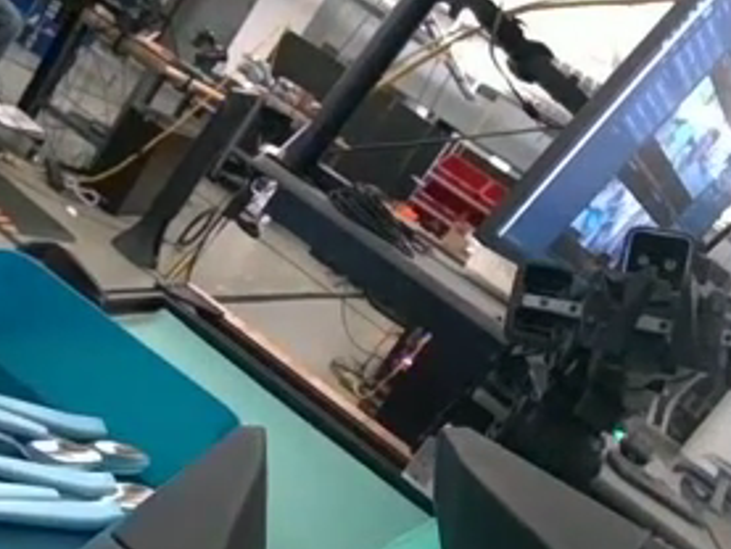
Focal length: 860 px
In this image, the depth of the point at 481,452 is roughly 97 millimetres.
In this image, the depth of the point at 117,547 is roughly 69 millimetres.
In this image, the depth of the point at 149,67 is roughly 4580 millimetres.
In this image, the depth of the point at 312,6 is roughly 4583 millimetres.
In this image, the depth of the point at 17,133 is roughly 4394 millimetres.
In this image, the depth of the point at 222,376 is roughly 752 millimetres.
